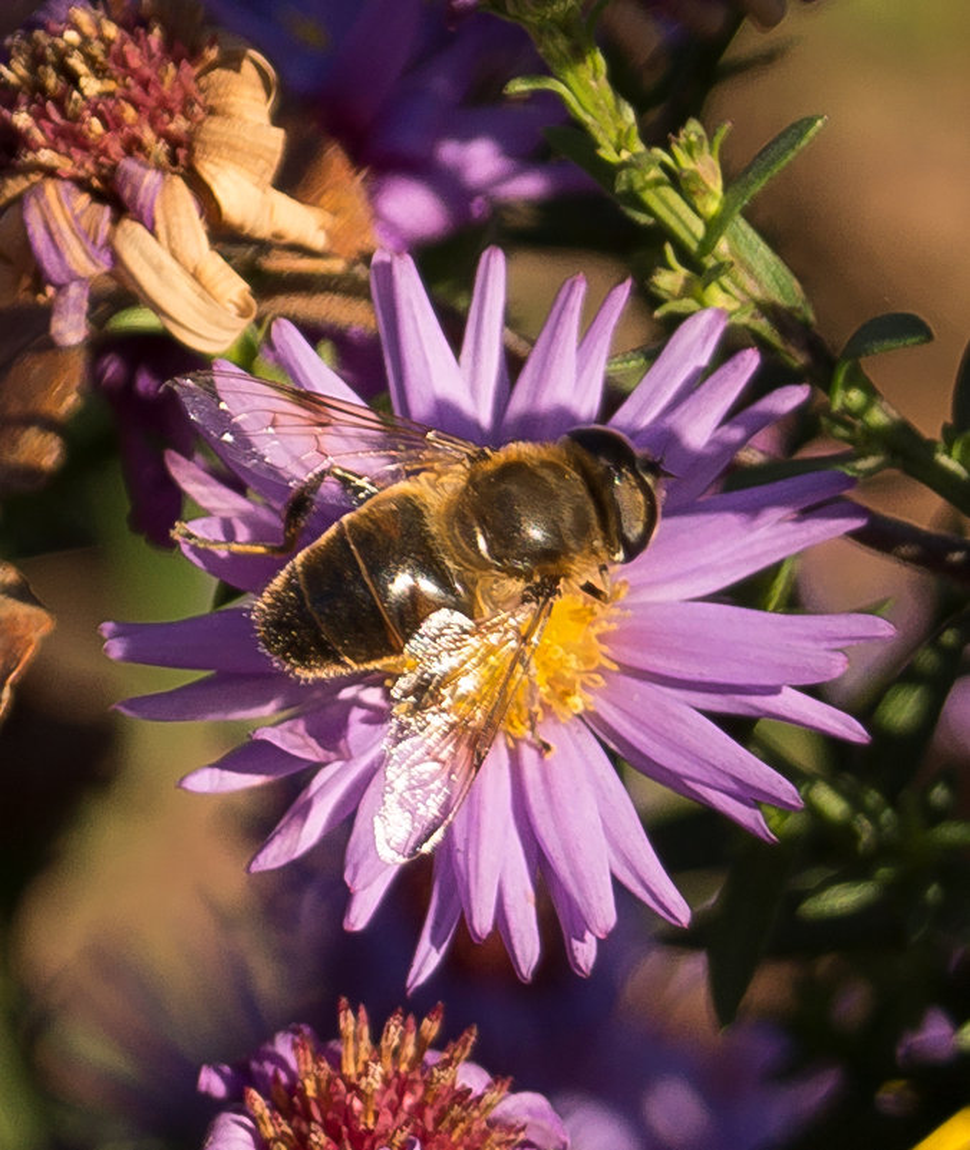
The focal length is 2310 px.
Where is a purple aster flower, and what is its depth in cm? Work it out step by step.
Pixel: (581, 646)
Edges: (197, 790), (834, 474)
Size in the image = √((834 - 197)² + (790 - 474)²) = 711 px
Actual size ≈ 2.4 cm
Distance from the camera = focal length · actual size / size in the image = 2310 · 2.4 / 711 = 7.8 cm
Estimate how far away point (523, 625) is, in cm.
7.7
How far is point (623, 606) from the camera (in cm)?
8.1
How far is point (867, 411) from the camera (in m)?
0.08
